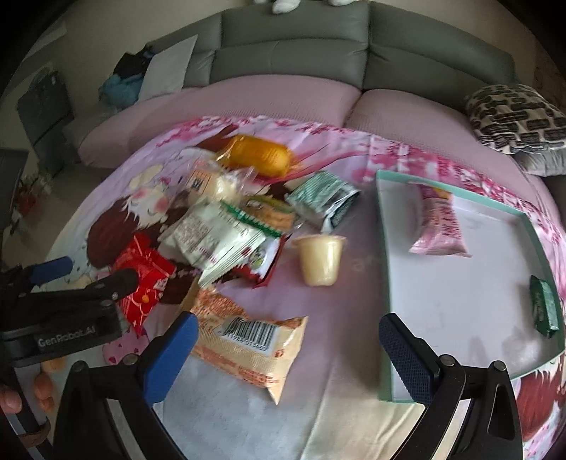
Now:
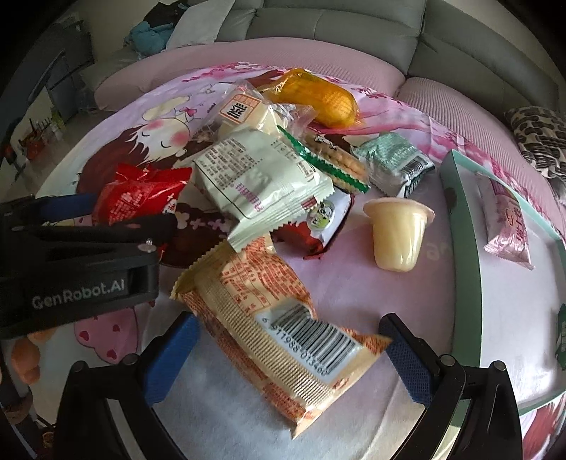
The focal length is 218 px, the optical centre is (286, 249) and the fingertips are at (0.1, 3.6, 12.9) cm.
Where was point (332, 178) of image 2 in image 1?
[260, 231]
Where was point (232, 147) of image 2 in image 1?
[195, 220]
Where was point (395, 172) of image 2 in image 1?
[318, 209]
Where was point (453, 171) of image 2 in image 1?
[376, 192]
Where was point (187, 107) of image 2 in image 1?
[163, 175]
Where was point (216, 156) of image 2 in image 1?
[185, 228]
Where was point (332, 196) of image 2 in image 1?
[265, 242]
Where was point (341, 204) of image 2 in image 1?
[271, 246]
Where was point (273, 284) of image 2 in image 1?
[220, 311]
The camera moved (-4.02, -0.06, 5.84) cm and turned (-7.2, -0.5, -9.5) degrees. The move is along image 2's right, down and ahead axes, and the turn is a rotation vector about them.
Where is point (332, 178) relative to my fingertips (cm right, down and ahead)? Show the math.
Same point in image 1: (260, 231)
Lens distortion: small
With the camera's turn undone = (260, 231) rotated by (7.2, 0.5, 9.5) degrees = (267, 199)
Shift in x = 267 - 332 = -65 px
Pixels from centre = 267 - 286 = -19 px
Depth = (focal length * move right - pixels from centre * move ahead) / shift = (218 * (-4.02) - (-19) * 5.84) / (-65) = (-876.36 - (-110.96)) / (-65) = -765.4 / (-65) = 11.8 cm
Right of the camera ≈ 2.6 cm
Down from the camera ≈ -4.1 cm
Offset = (right, down, depth) - fingertips = (2.6, -4.1, 11.8) - (0.1, 3.6, 12.9) = (2.5, -7.7, -1.1) cm
Would the fingertips close on that exact spot? no
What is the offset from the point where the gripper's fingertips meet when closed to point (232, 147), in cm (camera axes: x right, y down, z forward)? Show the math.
Same point in image 1: (195, 220)
Lens distortion: too large to triangulate
Depth by eye ≈ 11.2 cm
Right of the camera ≈ -3.1 cm
Down from the camera ≈ -5.8 cm
Offset = (right, down, depth) - fingertips = (-3.1, -5.8, 11.2) - (0.1, 3.6, 12.9) = (-3.2, -9.4, -1.7) cm
Would the fingertips close on that exact spot? no
